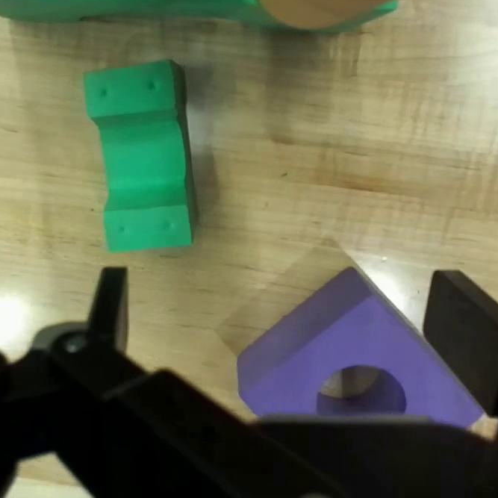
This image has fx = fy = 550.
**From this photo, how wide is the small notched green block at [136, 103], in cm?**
About 3.8 cm.

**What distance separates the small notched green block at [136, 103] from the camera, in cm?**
About 22.2 cm.

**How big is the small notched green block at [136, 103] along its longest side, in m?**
About 0.075 m.

